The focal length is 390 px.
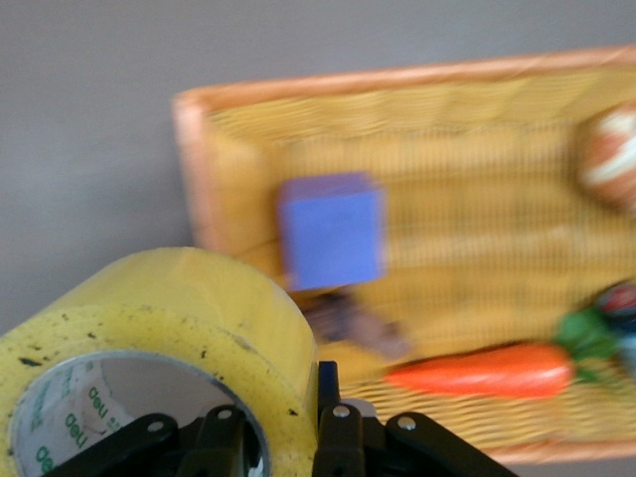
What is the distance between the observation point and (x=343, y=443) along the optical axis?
3.80 inches

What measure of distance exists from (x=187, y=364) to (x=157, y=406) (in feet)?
0.947

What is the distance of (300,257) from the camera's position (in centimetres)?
24.8

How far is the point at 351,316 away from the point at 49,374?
0.184 m

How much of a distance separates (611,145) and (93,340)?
1.025 feet

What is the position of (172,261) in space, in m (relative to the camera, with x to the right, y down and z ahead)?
(-0.051, 0.008, 0.133)

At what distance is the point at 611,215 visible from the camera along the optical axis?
30.5 centimetres

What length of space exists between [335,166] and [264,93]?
9.0 cm

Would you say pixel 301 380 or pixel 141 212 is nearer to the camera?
pixel 301 380

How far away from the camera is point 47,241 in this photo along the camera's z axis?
1.045 feet

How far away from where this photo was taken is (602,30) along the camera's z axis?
27.7cm

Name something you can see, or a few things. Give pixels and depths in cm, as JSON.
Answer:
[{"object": "tape", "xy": [189, 328], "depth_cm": 10.3}]

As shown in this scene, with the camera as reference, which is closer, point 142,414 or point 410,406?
point 410,406

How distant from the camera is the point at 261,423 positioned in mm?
113

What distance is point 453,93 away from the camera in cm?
23.3

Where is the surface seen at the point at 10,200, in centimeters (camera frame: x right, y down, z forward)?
(-25.3, -3.3, 31.1)

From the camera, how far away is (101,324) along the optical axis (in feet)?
0.334

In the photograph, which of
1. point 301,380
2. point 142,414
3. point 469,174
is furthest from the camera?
point 142,414
